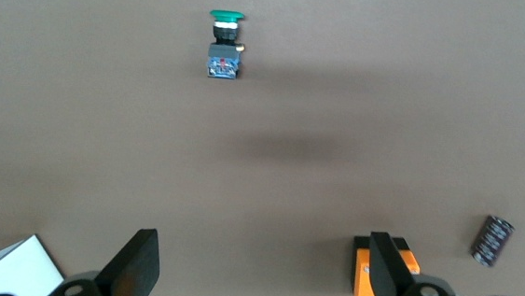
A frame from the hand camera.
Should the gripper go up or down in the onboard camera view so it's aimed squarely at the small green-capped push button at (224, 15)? up
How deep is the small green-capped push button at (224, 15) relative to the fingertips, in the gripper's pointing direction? 263 millimetres
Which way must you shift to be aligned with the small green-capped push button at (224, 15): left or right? left
